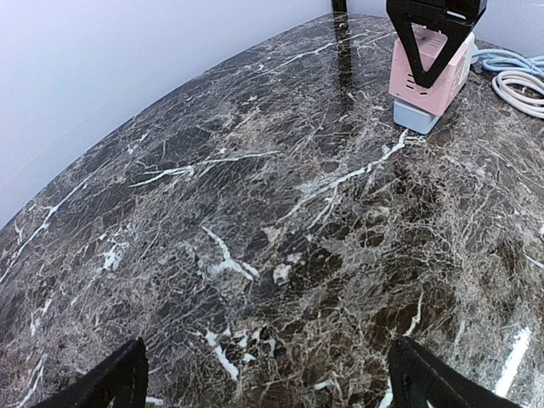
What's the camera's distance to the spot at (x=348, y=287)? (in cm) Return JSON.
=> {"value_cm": 18.3}
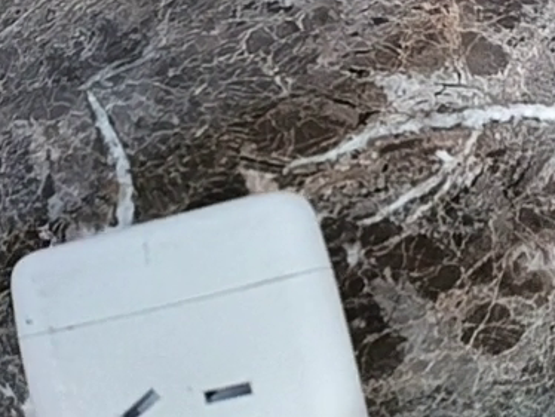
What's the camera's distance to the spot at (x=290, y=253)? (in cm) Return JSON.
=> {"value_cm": 8.1}
